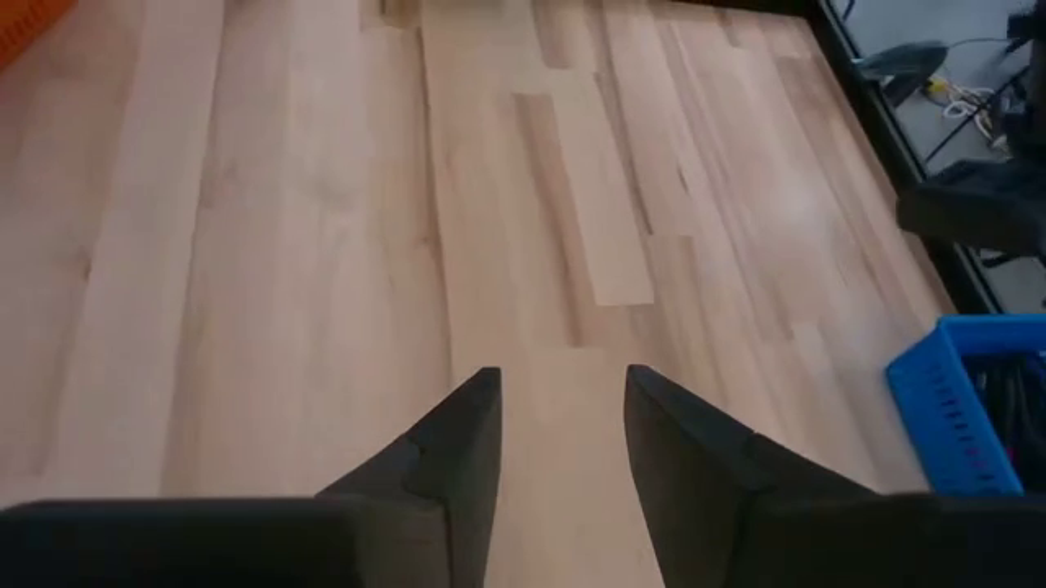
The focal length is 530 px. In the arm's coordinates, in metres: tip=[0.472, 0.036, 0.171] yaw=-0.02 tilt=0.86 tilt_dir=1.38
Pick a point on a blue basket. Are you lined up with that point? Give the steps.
Blue basket: pixel (956, 443)
Where the gripper would land if lowered straight down: (468, 496)
Gap right in the image ≈ 0.280 m
Gap up in the image ≈ 0.033 m
Image right, in the arm's axes = (cos(yaw), sin(yaw)) = (cos(-0.02), sin(-0.02)) = (1.000, -0.020)
Image up, in the arm's axes = (-sin(yaw), cos(yaw)) = (0.020, 1.000)
Move = gap right × image right + gap up × image up = 0.280 × (1.000, -0.020) + 0.033 × (0.020, 1.000) = (0.281, 0.027) m
Target = tip + move = (0.472, 0.036) + (0.281, 0.027) = (0.753, 0.063) m
Distance to move = √(0.281² + 0.027²) = 0.282 m
Lined up (within 0.02 m)? 0.282 ≥ 0.02, so no
